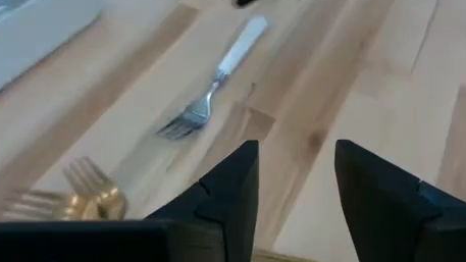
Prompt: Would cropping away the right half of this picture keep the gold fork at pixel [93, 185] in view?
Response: yes

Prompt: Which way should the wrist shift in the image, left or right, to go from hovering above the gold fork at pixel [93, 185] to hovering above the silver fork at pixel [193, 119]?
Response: right

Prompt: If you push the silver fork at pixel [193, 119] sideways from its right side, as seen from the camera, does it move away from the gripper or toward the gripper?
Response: away from the gripper

